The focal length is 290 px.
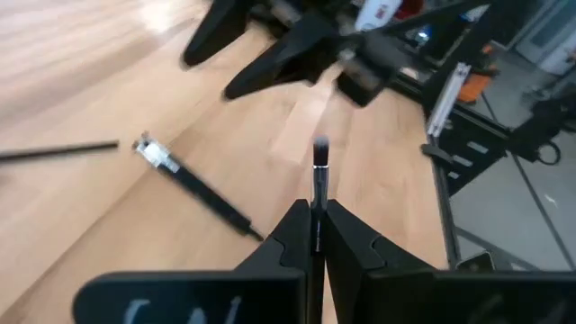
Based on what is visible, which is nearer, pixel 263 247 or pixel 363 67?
pixel 263 247

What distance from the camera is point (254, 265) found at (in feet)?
0.201

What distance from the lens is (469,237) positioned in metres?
1.725

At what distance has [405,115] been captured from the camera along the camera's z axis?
1.835 feet

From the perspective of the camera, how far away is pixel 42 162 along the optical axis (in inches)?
9.33

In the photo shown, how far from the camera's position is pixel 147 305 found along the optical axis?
0.035 m

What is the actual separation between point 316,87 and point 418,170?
21.3 cm

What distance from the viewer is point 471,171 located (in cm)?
67.1

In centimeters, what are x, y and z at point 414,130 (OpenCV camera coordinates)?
(22.5, -6.1, 52.8)

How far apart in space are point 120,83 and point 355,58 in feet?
0.899

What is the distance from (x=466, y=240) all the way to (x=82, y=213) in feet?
6.329

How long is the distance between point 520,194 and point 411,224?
2618 millimetres

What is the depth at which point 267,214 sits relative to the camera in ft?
0.936

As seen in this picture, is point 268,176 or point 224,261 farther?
point 268,176

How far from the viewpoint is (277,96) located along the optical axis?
1.420 feet

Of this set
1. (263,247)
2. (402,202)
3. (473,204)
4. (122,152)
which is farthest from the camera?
(473,204)

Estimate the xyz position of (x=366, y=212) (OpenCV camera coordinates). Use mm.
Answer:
(89, 56, 339)

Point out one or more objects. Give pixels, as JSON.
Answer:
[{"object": "thin dark brush", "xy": [319, 166]}]
